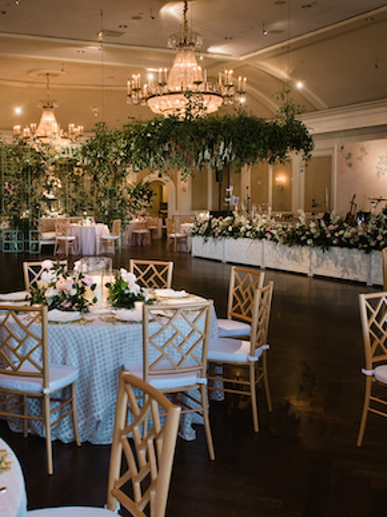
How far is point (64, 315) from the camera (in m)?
3.859
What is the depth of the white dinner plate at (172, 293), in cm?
465.0
